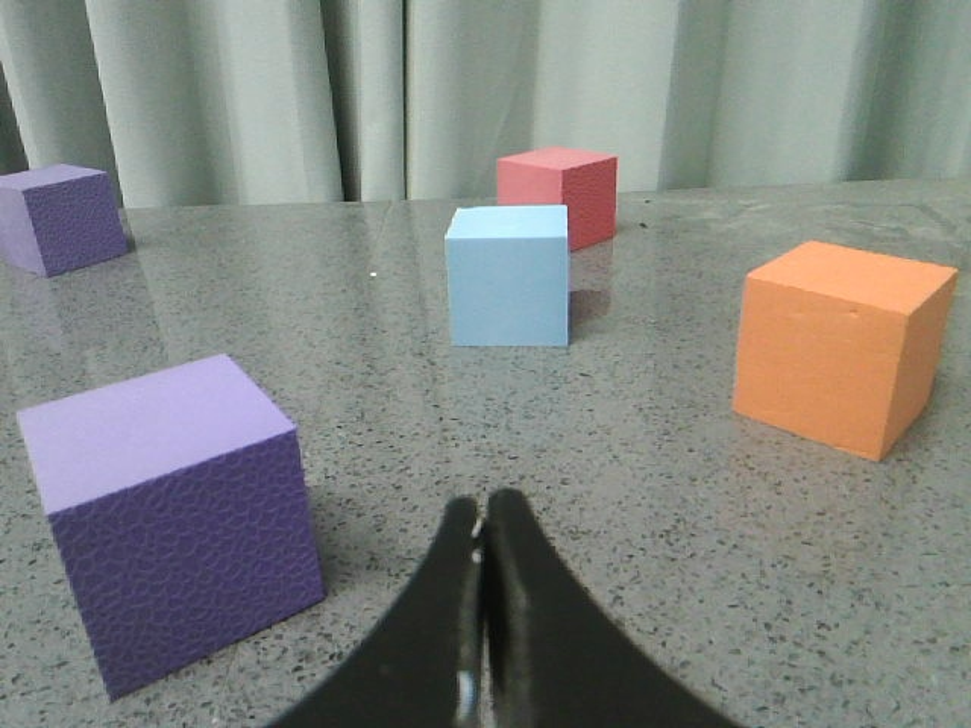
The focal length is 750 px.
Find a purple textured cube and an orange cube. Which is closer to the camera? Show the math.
Purple textured cube: pixel (170, 470), depth ~ 18.6 cm
Orange cube: pixel (841, 332), depth ~ 27.5 cm
Comparison: 18.6 < 27.5
Closer: purple textured cube
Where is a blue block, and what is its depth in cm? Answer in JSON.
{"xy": [507, 251], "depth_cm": 36.8}
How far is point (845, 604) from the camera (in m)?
0.220
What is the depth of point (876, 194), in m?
0.640
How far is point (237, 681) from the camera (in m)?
0.202
